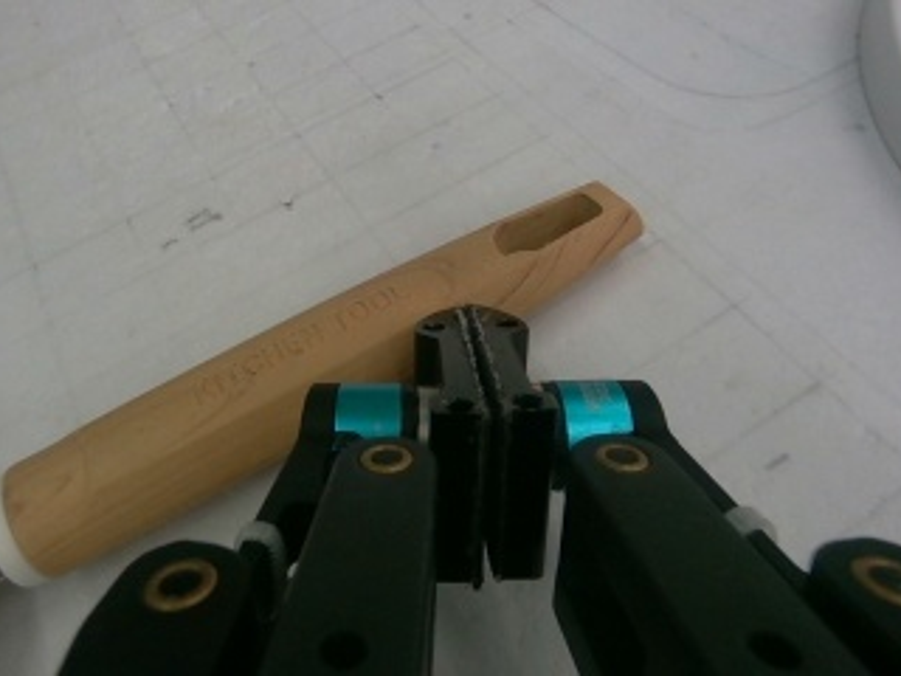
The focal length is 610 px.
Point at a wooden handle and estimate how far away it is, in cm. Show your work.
Location: (201, 432)
Edges: (11, 534), (628, 206)
Size in pixels = sqrt((628 - 11)^2 + (534 - 206)^2) = 699 px
Physical size ≈ 12.1 cm
Distance from the camera = focal length * physical size / size in pixels = 610 * 12.1 / 699 = 10.6 cm
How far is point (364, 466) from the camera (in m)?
0.065
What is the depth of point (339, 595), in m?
0.049
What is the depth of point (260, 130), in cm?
15.9
